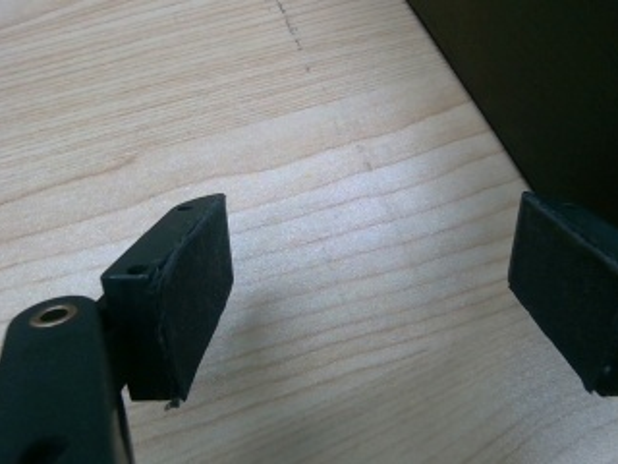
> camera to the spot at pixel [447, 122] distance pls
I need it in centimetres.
13.6 centimetres
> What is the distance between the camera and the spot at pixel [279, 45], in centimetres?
15.6 centimetres
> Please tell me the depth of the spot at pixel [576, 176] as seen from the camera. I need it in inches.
4.0 inches
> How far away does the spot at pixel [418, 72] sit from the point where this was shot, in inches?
5.8 inches
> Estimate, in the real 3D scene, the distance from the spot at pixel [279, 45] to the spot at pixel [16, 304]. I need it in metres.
0.117 metres
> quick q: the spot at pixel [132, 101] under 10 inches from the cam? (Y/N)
Y
